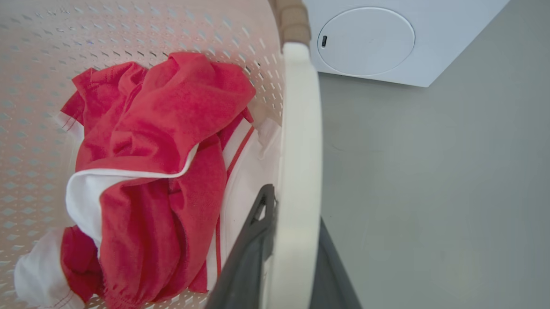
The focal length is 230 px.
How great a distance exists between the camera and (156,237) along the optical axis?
15.5cm

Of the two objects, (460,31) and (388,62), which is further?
(388,62)

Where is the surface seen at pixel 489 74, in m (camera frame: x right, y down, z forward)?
(0.273, -0.102, 0.275)

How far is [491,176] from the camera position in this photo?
26.7cm

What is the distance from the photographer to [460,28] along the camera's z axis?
0.18 m

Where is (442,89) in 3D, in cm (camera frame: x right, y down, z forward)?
(21.9, -8.5, 29.1)

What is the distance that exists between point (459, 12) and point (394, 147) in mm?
160

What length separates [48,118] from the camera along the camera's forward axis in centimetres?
22.0

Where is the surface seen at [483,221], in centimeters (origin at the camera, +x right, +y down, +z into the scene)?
(24.6, 7.9, 25.9)

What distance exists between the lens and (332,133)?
300 millimetres

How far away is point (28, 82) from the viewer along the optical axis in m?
0.21

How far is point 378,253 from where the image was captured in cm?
27.0

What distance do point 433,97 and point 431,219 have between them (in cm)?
15.5

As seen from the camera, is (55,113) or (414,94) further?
(414,94)

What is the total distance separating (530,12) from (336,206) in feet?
1.14

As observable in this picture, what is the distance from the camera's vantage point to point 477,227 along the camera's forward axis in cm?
25.9

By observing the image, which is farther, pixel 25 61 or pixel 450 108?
pixel 450 108

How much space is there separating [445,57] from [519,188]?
7.53 inches

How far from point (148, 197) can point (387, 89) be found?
0.30m

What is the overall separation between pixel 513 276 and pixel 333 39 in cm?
33.3

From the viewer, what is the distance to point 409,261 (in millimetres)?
264
